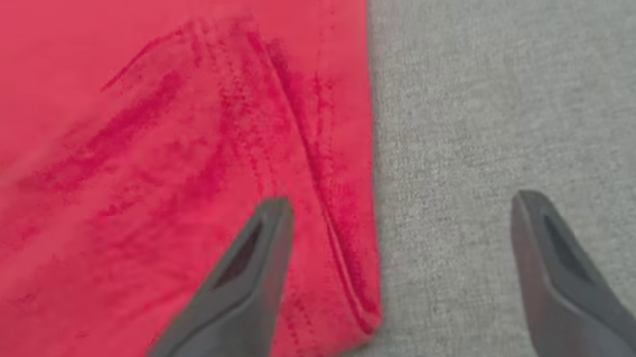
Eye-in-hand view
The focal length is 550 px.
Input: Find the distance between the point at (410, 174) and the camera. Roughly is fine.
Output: about 6 inches
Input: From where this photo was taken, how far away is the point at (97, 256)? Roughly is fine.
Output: about 7 inches
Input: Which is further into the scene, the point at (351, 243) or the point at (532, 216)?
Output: the point at (351, 243)
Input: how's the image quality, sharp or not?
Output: Soft and somewhat blurry
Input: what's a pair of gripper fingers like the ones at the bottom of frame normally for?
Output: They're used to pinch and hold objects so the robot can pick them up or move them.
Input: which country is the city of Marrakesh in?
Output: Morocco
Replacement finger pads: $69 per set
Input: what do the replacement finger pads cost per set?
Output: They cost $69 per set.
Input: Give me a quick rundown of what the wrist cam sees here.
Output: A piece of red fabric with stitched seams covers the left side of the view, with part of it folded over. The right side is a plain grey woven-looking surface. Two dark gripper fingers poke in from the bottom, one over the red fabric and one over the grey.
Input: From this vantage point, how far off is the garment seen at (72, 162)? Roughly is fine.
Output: about 8 inches
